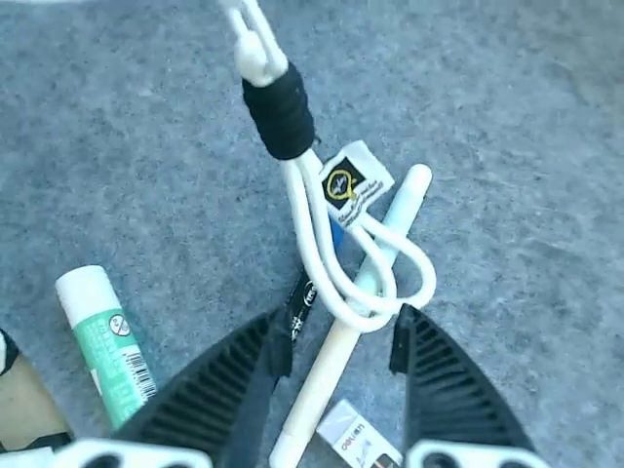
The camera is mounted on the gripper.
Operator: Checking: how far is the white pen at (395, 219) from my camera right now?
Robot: 19.4 cm
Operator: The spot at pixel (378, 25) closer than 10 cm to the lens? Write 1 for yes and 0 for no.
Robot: 0
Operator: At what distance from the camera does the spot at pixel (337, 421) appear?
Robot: 17.6 cm
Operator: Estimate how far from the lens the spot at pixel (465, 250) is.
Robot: 19.8 cm
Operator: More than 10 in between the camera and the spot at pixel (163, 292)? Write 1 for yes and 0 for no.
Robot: 0
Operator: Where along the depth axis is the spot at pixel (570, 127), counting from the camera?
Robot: 21.2 cm
